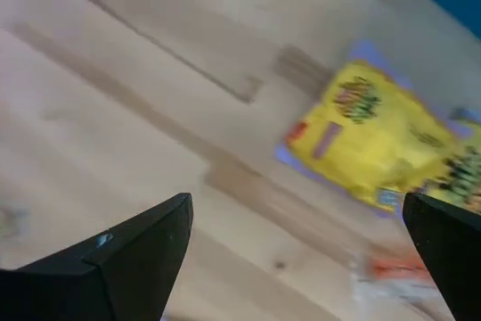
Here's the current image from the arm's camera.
The yellow packet located at (x=368, y=137) sits on which side of the fingers, left or right?
Right.
Along the approach direction, how far must the gripper still advance to reach the yellow packet located at (x=368, y=137)? Measure in centimeters.
6.2 cm.
